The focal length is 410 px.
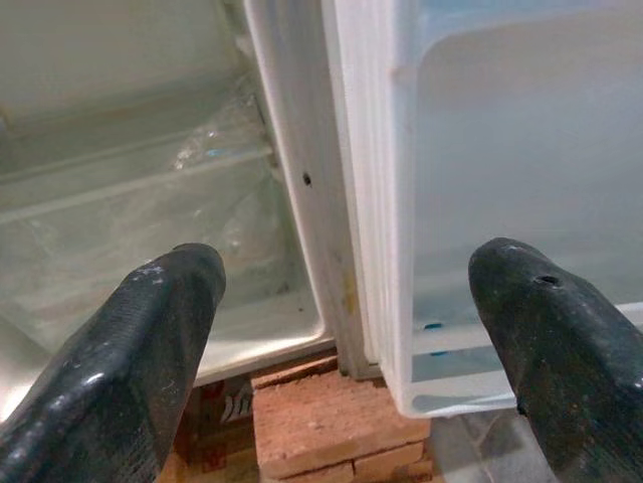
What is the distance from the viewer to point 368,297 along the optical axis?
0.356 metres

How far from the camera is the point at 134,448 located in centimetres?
6.1

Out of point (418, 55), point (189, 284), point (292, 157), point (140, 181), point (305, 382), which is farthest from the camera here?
point (305, 382)

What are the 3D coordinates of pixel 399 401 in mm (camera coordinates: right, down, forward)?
(69, 146, 367)

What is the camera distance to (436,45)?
0.174 m

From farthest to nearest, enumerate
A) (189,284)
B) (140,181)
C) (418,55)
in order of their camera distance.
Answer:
1. (140,181)
2. (418,55)
3. (189,284)

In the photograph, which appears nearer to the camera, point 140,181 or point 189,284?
point 189,284

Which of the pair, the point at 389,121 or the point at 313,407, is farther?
the point at 313,407

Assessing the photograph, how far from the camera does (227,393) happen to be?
74.0 centimetres

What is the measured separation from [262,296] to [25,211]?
288mm

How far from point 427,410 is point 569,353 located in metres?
0.341

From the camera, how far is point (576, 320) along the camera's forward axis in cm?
6.4

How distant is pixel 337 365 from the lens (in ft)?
1.739

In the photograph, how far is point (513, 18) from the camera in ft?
0.558

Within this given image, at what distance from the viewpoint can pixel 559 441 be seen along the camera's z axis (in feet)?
0.224

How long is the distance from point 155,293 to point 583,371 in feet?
0.227

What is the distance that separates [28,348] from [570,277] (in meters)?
0.617

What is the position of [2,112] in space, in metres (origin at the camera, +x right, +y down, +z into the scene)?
(-0.450, -0.182, 0.569)

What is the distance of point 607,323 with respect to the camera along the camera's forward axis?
6.2 cm

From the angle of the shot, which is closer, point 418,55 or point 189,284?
point 189,284

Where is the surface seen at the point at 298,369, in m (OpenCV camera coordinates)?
(-0.031, 0.168, 0.531)

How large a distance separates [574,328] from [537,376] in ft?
0.049

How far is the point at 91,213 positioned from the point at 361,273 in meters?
0.293
